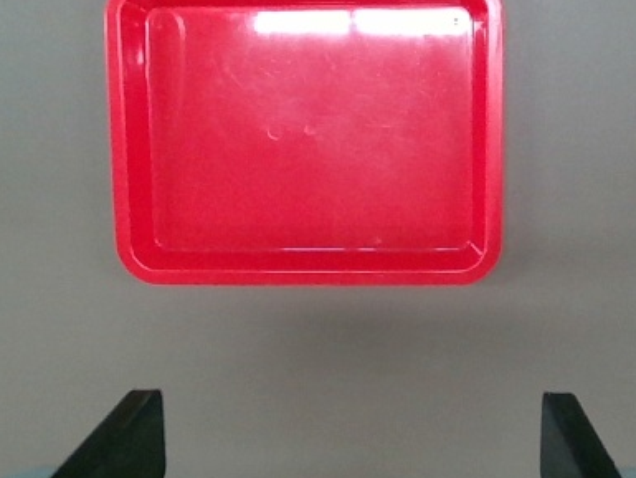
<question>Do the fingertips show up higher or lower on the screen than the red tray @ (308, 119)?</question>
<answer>The fingertips are lower in the image.</answer>
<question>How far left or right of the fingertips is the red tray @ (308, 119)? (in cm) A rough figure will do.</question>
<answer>7 cm to the left, approximately.</answer>
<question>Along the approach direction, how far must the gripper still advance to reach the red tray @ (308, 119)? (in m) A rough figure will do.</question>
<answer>0.41 m from the fingertips.</answer>
